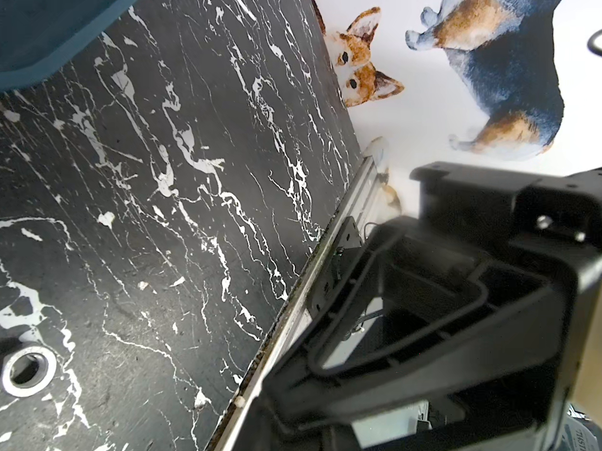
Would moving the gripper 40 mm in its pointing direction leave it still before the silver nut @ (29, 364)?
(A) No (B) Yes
B

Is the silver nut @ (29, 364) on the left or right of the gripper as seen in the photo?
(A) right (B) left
B

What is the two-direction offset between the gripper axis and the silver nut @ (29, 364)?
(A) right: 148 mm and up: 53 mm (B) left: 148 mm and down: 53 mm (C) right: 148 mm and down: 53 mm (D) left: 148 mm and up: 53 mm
B

